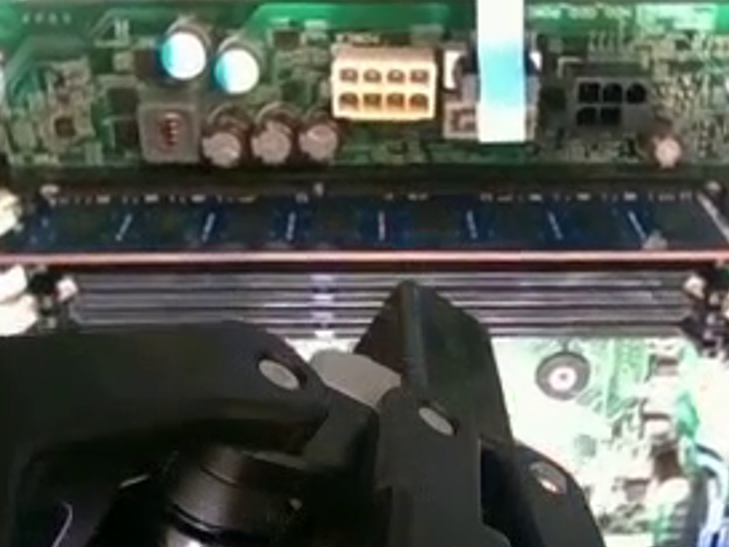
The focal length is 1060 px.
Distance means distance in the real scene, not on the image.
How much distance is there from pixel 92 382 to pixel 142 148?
115mm

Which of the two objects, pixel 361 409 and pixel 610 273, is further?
pixel 610 273

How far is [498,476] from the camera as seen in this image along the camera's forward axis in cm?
11.9

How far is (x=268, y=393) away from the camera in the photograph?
0.108 m

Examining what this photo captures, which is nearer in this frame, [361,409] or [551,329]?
[361,409]

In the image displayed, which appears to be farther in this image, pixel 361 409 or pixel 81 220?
pixel 81 220

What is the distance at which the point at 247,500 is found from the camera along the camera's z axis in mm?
106

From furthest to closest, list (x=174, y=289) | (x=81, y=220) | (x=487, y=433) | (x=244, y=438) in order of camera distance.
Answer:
1. (x=174, y=289)
2. (x=81, y=220)
3. (x=487, y=433)
4. (x=244, y=438)

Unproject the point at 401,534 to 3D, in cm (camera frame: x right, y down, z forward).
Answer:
(0.3, 2.3, 9.1)

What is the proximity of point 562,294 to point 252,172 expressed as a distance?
0.067 meters

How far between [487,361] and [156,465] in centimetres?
6.0

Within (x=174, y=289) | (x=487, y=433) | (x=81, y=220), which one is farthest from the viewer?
(x=174, y=289)

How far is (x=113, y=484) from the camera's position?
96mm

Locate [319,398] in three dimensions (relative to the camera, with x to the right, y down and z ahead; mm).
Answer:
(-5, 14, 114)

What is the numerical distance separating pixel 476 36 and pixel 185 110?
0.055m

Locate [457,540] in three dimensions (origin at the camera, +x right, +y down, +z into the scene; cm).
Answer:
(0.8, 2.4, 9.3)

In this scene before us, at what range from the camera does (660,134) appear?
200 millimetres

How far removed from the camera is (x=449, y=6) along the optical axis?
0.200 metres

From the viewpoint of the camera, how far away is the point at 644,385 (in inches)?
9.18

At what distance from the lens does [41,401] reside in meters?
0.088

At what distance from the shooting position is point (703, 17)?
0.652 ft
